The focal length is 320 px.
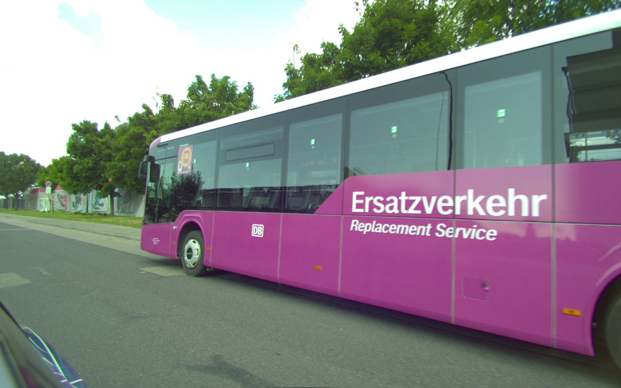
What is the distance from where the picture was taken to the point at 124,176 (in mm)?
23473

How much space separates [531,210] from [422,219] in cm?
103

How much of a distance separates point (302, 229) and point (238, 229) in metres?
1.53

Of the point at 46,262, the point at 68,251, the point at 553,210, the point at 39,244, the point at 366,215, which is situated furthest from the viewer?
the point at 39,244

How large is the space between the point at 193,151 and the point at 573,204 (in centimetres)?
660

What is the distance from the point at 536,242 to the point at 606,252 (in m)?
0.47

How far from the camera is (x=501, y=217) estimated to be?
317cm

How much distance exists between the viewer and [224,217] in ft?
20.0

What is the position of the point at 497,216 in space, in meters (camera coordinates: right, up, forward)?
(1.89, -0.22, 3.17)

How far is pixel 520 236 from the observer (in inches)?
120

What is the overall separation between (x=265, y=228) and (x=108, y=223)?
2261cm

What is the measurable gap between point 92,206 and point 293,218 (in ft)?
142

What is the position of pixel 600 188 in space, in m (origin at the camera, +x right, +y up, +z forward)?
(2.48, 0.04, 2.71)

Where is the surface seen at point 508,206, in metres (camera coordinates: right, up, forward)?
(1.97, -0.13, 3.14)

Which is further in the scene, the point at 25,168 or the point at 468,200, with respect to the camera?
the point at 25,168

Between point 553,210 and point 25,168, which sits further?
point 25,168

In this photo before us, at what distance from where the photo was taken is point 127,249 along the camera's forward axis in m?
11.1

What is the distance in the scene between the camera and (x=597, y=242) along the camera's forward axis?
269 centimetres

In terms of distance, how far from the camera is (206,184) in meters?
7.08

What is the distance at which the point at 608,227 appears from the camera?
2.65 metres

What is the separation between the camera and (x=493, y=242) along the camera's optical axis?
3.17m

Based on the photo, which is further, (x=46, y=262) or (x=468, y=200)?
(x=46, y=262)

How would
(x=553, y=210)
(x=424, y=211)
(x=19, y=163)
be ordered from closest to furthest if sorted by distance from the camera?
1. (x=553, y=210)
2. (x=424, y=211)
3. (x=19, y=163)
